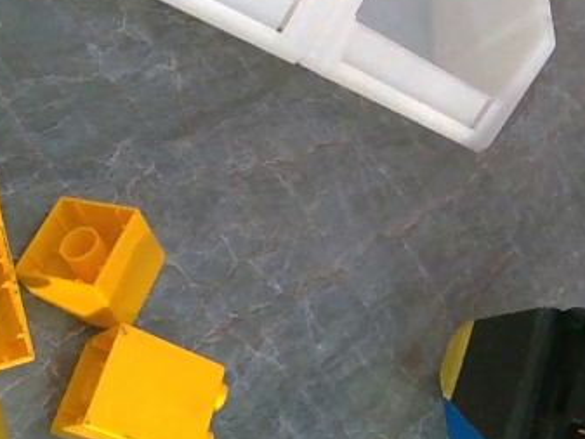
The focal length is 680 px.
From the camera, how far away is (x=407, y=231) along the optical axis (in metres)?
0.345

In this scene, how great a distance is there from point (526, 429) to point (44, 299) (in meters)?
0.179

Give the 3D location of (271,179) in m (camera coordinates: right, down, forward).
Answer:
(-0.009, -0.018, 0.305)

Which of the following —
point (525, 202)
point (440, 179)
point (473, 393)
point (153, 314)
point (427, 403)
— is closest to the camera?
point (153, 314)

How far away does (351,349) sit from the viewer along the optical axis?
302 mm

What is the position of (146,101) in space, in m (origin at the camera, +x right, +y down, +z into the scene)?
(-0.059, -0.049, 0.280)

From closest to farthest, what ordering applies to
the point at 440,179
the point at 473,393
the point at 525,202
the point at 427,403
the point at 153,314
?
the point at 153,314 → the point at 473,393 → the point at 427,403 → the point at 440,179 → the point at 525,202

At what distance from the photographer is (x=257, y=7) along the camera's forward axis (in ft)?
0.922

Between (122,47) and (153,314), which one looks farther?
(122,47)

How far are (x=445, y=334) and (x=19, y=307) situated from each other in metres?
0.206

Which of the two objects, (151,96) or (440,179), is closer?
(151,96)

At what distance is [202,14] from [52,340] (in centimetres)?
13.7

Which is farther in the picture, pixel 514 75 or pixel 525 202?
pixel 525 202

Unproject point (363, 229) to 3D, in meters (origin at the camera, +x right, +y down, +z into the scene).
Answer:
(0.034, 0.005, 0.328)

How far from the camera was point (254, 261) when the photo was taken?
0.287 meters

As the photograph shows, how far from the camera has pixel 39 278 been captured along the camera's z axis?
0.220m

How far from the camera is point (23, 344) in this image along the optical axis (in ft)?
0.673

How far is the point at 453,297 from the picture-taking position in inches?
13.77

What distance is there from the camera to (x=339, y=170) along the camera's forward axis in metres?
0.331

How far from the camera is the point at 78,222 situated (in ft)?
0.778

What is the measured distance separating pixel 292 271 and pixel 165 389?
95 millimetres

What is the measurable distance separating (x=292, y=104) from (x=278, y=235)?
0.068 m
